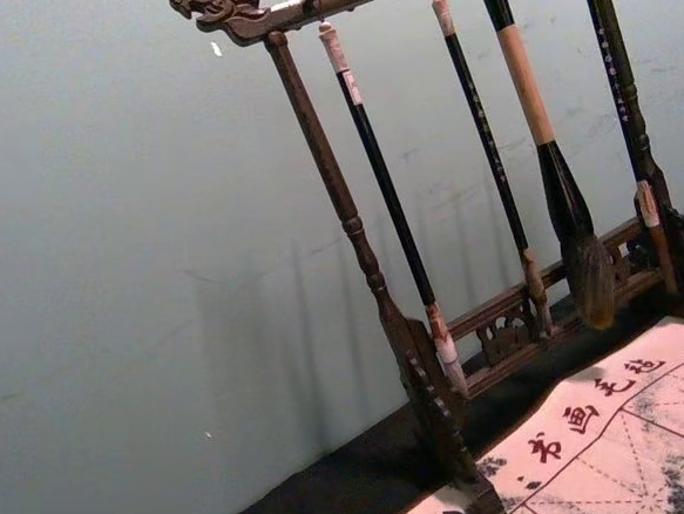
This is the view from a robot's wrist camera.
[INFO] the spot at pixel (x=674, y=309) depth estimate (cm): 28.4
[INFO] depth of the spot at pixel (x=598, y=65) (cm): 46.3
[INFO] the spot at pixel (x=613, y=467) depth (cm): 21.7
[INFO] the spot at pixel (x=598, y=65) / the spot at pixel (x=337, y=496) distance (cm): 46.8
